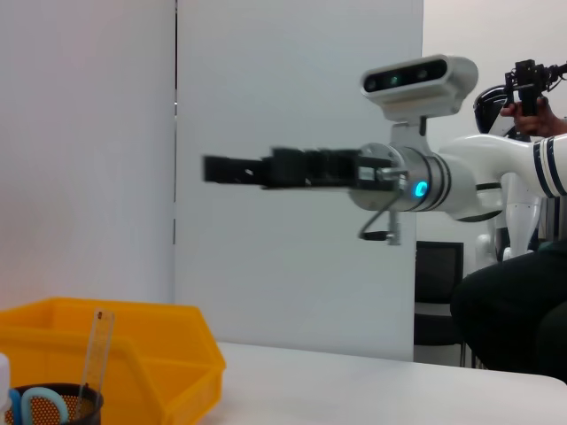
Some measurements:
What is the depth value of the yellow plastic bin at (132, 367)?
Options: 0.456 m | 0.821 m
0.456 m
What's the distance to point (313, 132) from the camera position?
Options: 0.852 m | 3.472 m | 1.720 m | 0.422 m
0.852 m
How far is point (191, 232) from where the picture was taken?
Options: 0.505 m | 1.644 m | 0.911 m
0.911 m
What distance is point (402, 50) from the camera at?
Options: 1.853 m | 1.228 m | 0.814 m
0.814 m
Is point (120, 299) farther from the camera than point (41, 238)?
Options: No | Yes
Yes
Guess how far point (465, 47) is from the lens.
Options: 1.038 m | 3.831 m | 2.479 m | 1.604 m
2.479 m
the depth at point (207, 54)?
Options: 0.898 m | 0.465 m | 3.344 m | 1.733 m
0.898 m
